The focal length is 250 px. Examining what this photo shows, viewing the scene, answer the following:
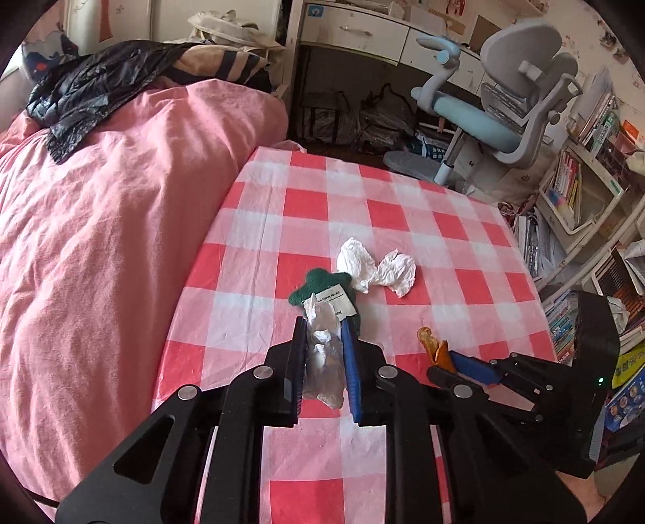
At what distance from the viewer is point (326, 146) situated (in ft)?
4.14

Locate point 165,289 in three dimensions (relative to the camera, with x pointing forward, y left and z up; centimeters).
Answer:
(19.5, 14.2, -2.5)

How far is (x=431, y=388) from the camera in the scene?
0.07 metres

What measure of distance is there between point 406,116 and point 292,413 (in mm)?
1606

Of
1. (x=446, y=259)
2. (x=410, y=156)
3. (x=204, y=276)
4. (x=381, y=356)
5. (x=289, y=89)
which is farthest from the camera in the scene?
(x=410, y=156)

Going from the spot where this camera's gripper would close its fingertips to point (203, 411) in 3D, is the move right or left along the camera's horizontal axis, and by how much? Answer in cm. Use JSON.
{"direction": "left", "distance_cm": 3.7}

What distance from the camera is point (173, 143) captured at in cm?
26.6

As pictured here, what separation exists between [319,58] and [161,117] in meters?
1.27

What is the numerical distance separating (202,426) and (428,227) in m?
0.35

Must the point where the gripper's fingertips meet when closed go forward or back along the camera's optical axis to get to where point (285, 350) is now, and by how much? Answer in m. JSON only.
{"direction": "back", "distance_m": 0.036}

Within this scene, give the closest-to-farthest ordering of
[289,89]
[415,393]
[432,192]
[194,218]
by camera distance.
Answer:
[415,393]
[194,218]
[432,192]
[289,89]

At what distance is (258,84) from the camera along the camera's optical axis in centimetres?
54.1

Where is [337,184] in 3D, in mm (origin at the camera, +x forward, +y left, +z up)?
(347, -23, 113)

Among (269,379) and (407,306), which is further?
(407,306)

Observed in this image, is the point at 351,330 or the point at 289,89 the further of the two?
the point at 289,89

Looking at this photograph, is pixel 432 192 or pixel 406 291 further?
pixel 432 192

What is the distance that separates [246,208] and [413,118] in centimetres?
145.0

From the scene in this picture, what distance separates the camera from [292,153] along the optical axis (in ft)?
1.22

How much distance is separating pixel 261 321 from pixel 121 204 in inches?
7.37

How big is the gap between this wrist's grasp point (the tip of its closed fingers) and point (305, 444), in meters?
0.11

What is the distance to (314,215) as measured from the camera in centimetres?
30.1

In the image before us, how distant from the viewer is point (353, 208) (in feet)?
1.06

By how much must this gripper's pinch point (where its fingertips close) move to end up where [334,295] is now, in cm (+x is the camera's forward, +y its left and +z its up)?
(8.0, -1.2, 0.7)

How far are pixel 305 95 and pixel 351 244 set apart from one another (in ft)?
4.57

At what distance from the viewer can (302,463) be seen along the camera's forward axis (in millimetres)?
141

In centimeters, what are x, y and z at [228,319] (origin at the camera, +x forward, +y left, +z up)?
(20.3, 8.0, -5.0)

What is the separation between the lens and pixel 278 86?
0.73 metres
